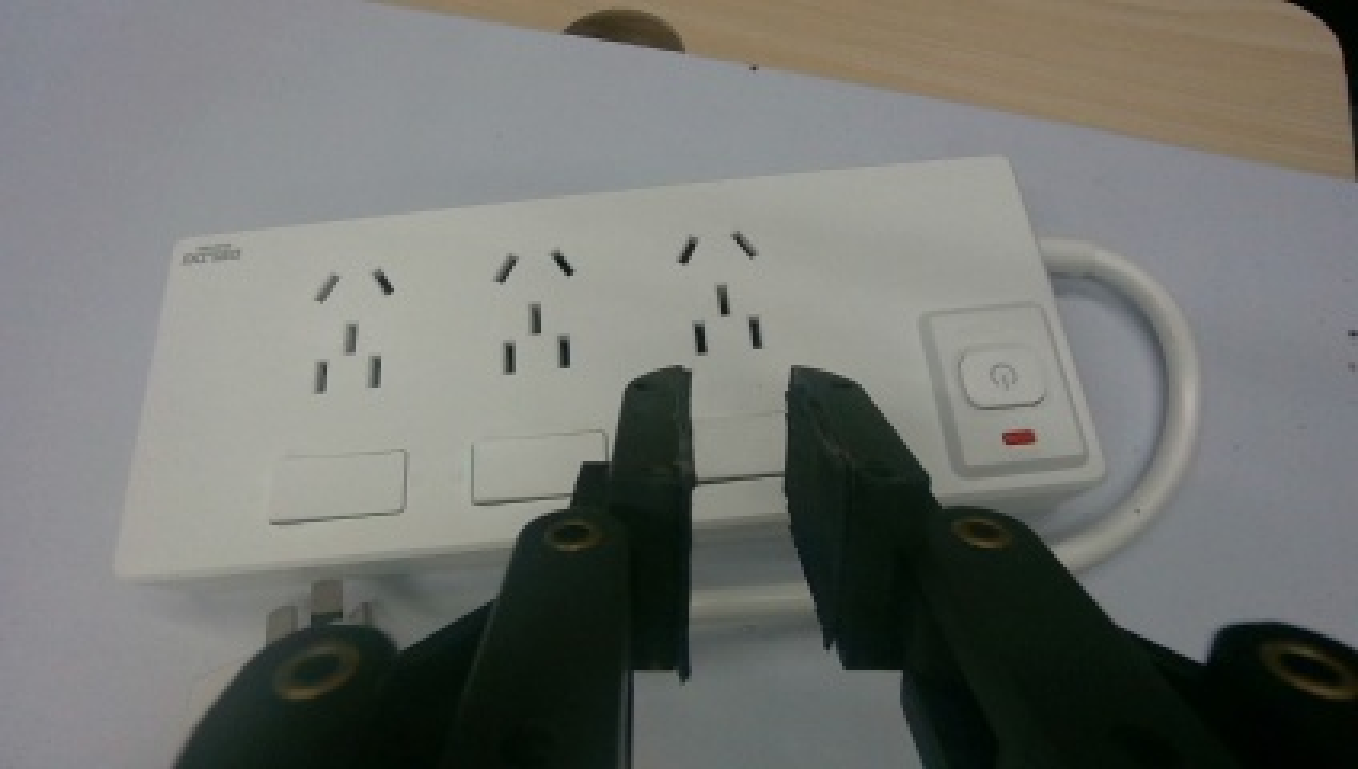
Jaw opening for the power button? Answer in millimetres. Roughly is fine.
18 mm.
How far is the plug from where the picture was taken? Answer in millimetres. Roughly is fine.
151 mm.
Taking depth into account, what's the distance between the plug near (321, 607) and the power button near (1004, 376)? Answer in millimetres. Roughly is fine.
157 mm.
